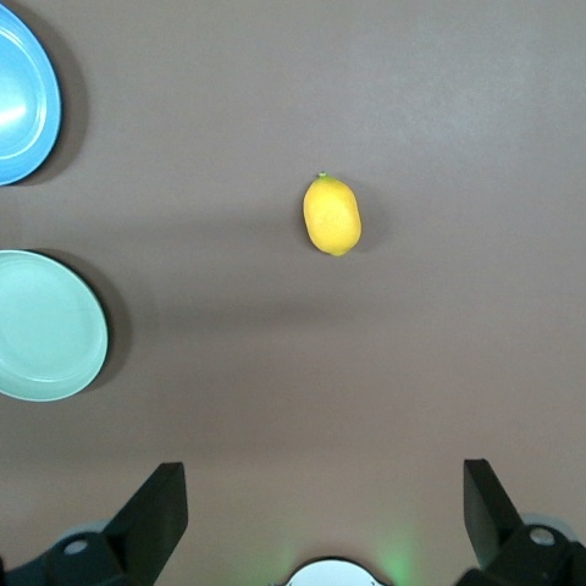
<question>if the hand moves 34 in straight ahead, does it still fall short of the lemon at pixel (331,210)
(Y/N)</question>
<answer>N.</answer>
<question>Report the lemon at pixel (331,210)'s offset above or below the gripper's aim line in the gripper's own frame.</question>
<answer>Up 4.3 in.</answer>
